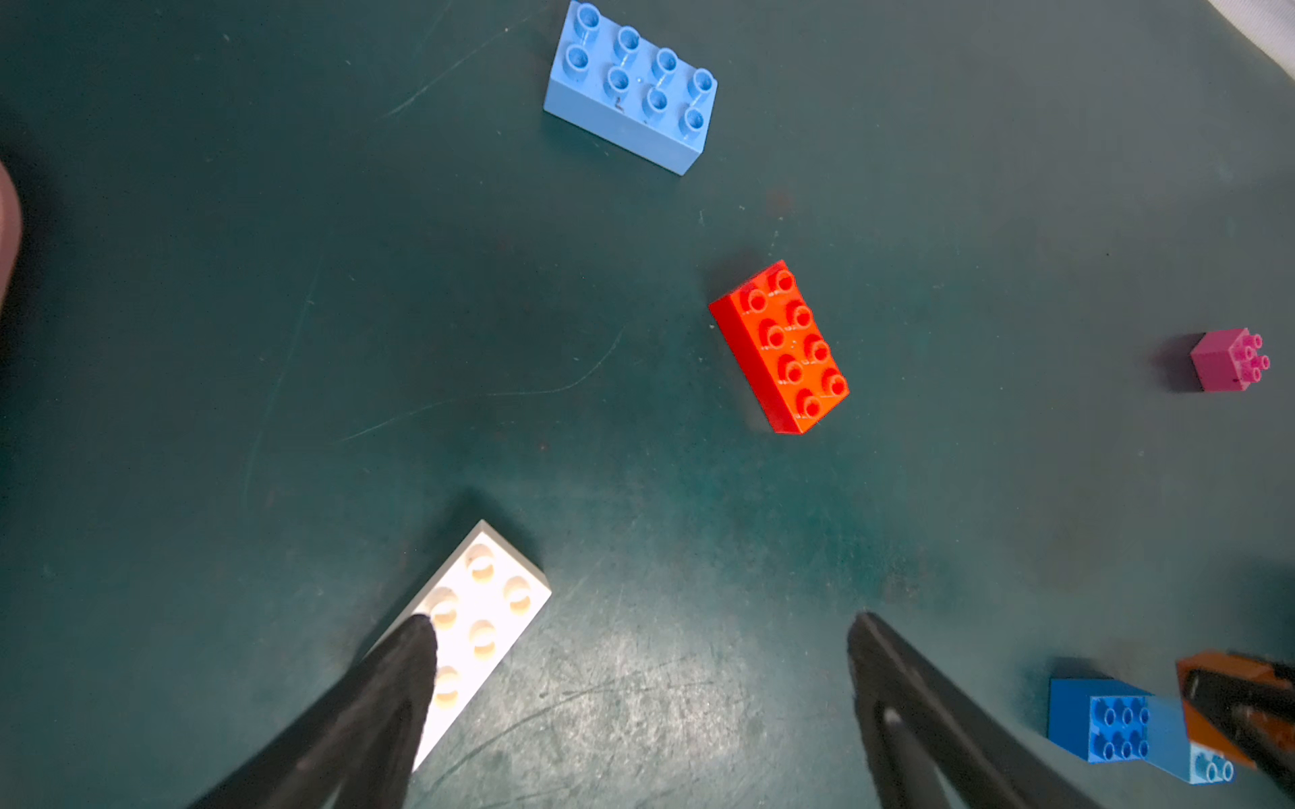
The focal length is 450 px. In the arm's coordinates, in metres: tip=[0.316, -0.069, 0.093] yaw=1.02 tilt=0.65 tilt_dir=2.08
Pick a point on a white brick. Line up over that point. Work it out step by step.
White brick: at (490, 601)
Spot straight below the gripper: (568, 556)
Gap right in the picture ≈ -0.029 m
Gap up in the picture ≈ -0.007 m
Picture right, in the arm's axes = (cos(yaw), sin(yaw)) = (cos(1.02), sin(1.02)) = (0.523, 0.852)
Picture up, in the arm's axes = (-sin(yaw), cos(yaw)) = (-0.852, 0.523)
Move = gap right × picture right + gap up × picture up = -0.029 × (0.523, 0.852) + (-0.007) × (-0.852, 0.523) = (-0.009, -0.028) m
Goal = tip + move = (0.316, -0.069) + (-0.009, -0.028) = (0.307, -0.097) m
Distance to move = √((-0.009)² + (-0.028)²) = 0.029 m
Lined up before moving (within 0.02 m)? 0.029 ≥ 0.02, so no
